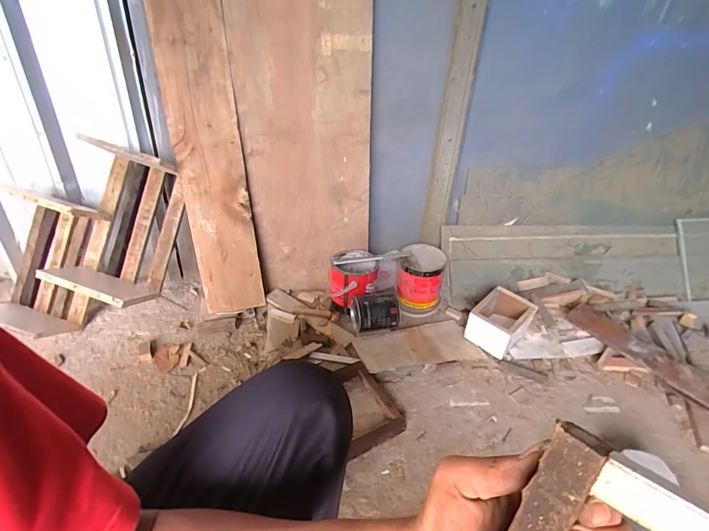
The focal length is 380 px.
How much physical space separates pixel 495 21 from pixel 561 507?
122.3cm

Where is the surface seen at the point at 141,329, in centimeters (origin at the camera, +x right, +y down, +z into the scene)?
(-65.1, 19.5, 115.7)

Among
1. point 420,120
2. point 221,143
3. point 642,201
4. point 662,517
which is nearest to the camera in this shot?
point 662,517

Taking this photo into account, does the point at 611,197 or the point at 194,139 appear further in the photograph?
the point at 611,197

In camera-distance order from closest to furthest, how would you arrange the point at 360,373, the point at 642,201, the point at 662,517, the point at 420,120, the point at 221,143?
the point at 662,517 → the point at 360,373 → the point at 221,143 → the point at 420,120 → the point at 642,201

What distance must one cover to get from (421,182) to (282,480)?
3.596ft

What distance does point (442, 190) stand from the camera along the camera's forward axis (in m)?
1.262

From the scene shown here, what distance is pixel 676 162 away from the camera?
128.3 centimetres

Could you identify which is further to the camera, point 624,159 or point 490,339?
point 624,159

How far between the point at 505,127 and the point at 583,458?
1.218 meters

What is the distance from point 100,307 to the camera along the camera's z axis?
4.024ft

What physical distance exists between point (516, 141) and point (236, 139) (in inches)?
34.34

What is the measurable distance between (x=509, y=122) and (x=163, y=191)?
1.123m

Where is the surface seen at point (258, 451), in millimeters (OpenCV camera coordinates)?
(-89, 172, 352)

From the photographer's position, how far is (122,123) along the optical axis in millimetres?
1145

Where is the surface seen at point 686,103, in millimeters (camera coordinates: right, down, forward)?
(1053, -514, 1212)

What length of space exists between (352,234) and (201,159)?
1.632ft

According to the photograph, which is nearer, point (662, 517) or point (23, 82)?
point (662, 517)

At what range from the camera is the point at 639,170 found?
4.259 feet

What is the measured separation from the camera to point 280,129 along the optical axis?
1.043 m

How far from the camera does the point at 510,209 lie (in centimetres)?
129.2

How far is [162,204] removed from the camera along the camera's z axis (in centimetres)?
123.2

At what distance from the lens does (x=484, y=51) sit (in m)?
1.093
